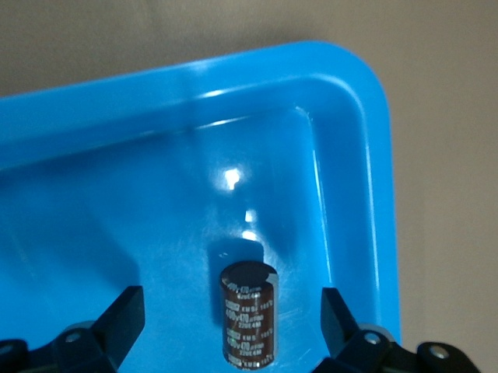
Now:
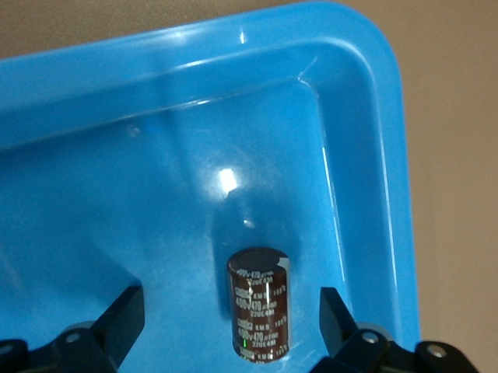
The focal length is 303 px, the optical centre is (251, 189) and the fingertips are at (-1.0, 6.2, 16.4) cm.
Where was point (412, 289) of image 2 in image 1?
[393, 291]
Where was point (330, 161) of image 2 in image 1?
[321, 177]
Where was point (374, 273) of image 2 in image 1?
[358, 276]
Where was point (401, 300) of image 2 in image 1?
[383, 301]
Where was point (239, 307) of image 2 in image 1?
[229, 318]
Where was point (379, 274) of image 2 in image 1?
[362, 278]
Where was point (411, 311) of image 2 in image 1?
[391, 311]
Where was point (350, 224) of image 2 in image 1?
[337, 235]
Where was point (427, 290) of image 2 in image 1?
[413, 292]
